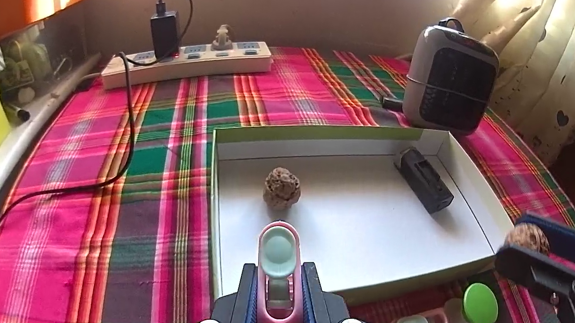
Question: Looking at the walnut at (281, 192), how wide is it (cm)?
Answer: around 2.6cm

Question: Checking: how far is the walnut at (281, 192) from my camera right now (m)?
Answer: around 0.199m

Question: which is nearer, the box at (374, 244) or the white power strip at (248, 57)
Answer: the box

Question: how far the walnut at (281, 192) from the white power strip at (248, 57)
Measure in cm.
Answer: around 25.7cm

